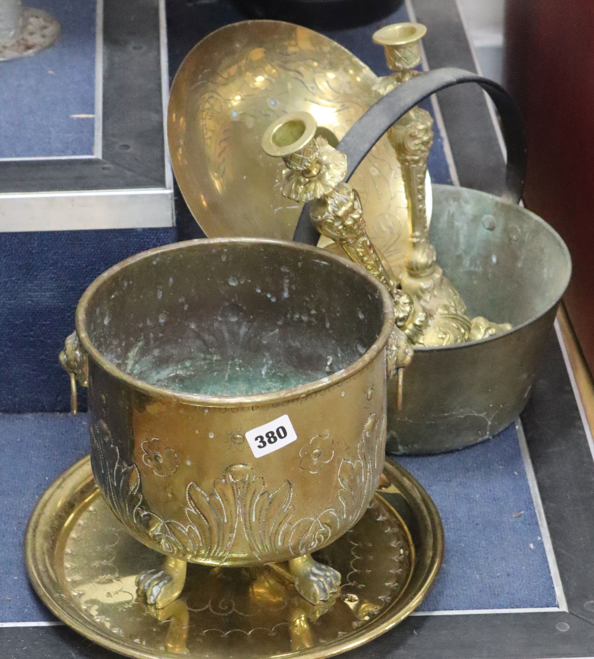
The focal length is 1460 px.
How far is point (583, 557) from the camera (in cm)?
122.6
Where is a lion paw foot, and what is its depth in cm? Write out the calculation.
Position in the image: (314, 579)
Edge pixels: (289, 561), (335, 594)
Apparent span = sqrt((335 - 289)**2 + (594 - 561)**2) = 57 px
Real span ~ 4.5 cm
Depth = focal length * real span / apparent span = 1460 * 4.5 / 57 = 115.3 cm
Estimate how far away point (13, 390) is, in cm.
138.9
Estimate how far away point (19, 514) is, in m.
1.266
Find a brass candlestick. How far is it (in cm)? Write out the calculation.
Position in the image: (412, 178)
Edge pixels: (391, 26), (447, 342)
Apparent span = sqrt((447 - 391)**2 + (342 - 26)**2) = 321 px
Real span ~ 29.2 cm
Depth = focal length * real span / apparent span = 1460 * 29.2 / 321 = 132.8 cm
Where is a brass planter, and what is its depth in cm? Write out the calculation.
Position in the image: (204, 436)
Edge pixels: (220, 238), (249, 563)
Apparent span = sqrt((249 - 220)**2 + (563 - 238)**2) = 326 px
Real span ~ 23.9 cm
Depth = focal length * real span / apparent span = 1460 * 23.9 / 326 = 107.0 cm
